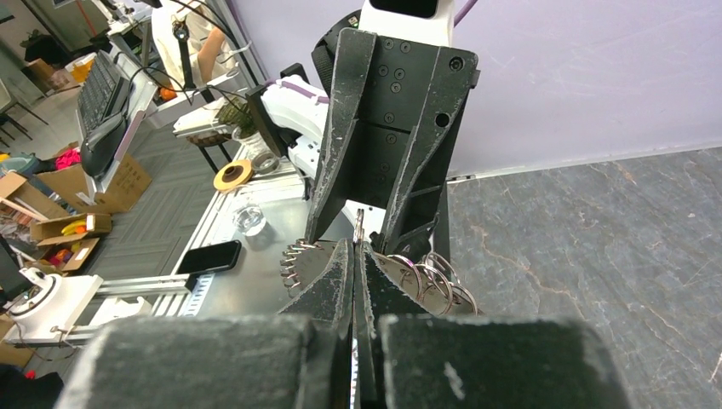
- How far does the camera sit from point (61, 155)? (Unit: cm)
- About 264.7 cm.
- What's the distance between point (512, 76) and point (311, 168)? (Unit: cm)
- approx 41.6 cm
- Which is at less depth: point (425, 54) or point (512, 76)?
- The closer one is point (425, 54).
